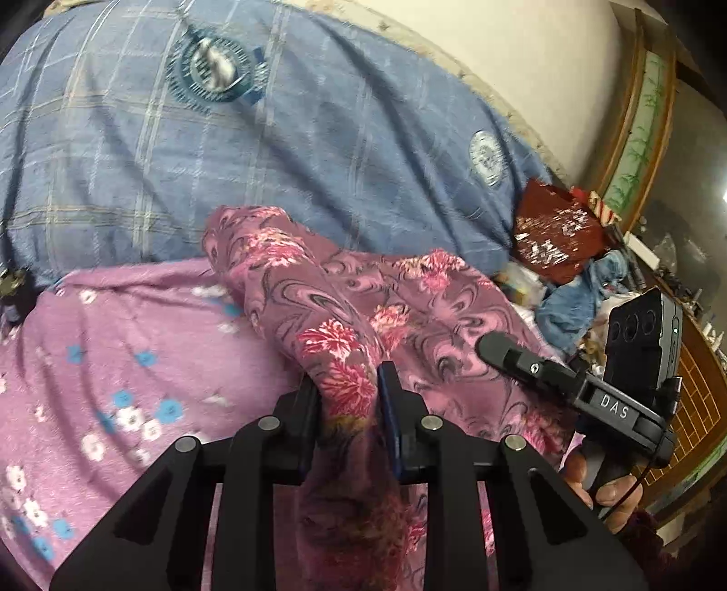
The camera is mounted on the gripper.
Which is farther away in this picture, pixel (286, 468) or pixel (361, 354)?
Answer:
pixel (361, 354)
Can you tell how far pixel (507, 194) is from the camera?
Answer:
approximately 57.6 cm
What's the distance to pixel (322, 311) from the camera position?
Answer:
approximately 12.1 cm
